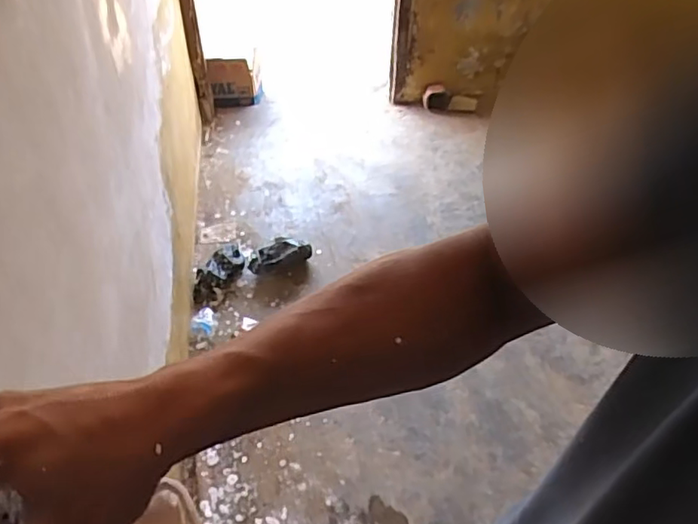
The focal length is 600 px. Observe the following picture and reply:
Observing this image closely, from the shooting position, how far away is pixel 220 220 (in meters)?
1.992

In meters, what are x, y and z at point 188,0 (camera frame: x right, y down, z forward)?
(-0.547, -0.882, 1.943)

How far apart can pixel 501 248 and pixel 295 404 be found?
1.954 m

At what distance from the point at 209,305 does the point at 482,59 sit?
1498 mm

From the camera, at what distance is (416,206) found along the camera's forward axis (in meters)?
2.113

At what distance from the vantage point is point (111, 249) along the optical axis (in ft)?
3.139

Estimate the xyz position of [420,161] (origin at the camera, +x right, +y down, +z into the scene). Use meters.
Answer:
(0.256, -0.377, 2.273)

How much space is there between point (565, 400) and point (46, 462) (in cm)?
146.8

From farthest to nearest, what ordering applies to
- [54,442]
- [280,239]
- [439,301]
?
1. [280,239]
2. [439,301]
3. [54,442]

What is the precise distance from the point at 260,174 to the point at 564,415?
127.6cm

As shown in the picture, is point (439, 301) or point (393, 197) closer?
point (439, 301)

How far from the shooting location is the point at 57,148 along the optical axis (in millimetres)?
777

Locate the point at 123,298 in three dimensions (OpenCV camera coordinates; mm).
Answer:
(-408, 64, 1029)

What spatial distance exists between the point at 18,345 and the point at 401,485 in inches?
39.33

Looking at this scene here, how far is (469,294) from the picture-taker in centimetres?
36.7

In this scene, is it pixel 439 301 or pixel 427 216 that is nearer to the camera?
pixel 439 301

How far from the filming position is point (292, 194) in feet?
6.961

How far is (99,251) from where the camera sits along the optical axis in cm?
90.1

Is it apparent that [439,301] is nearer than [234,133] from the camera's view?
Yes

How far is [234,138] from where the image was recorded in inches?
91.62

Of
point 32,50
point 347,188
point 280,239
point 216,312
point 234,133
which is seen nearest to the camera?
point 32,50

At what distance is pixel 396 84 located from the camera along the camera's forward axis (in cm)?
246.5

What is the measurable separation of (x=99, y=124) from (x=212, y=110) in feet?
4.774
